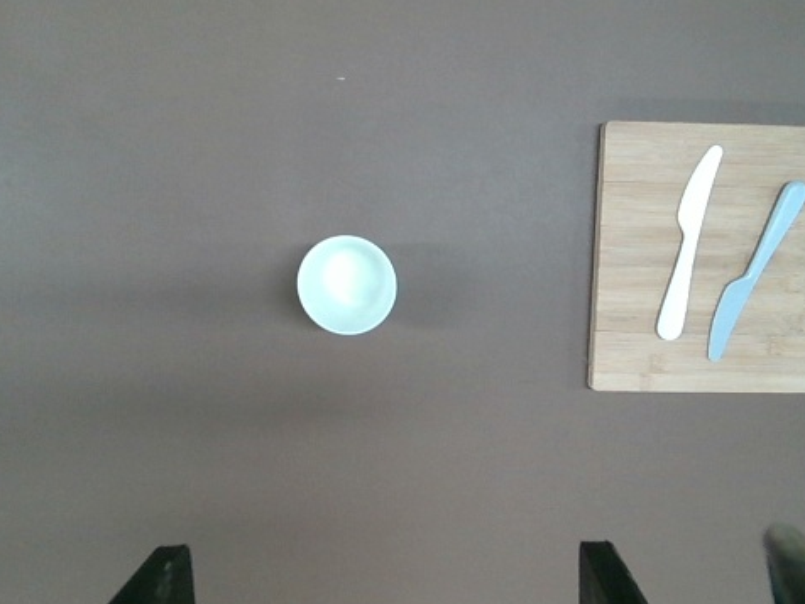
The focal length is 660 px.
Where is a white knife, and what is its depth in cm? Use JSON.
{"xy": [697, 193], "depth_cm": 56.6}
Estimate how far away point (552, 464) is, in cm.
60.7
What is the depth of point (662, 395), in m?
0.602
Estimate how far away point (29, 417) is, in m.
0.588
